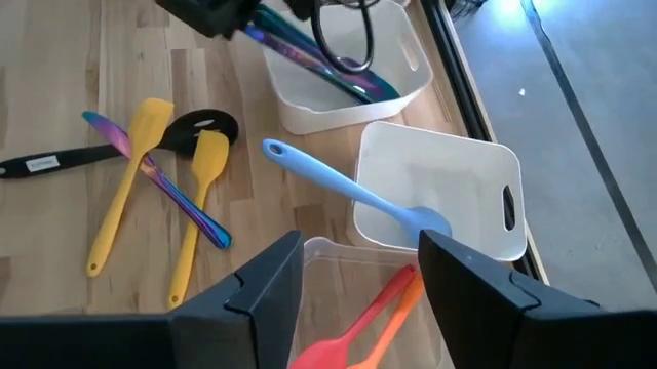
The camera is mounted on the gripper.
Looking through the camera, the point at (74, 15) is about 45.2cm away.
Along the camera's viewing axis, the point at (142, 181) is 39.2cm out.
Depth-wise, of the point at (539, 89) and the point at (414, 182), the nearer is the point at (414, 182).
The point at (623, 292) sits 139.7cm from the camera.
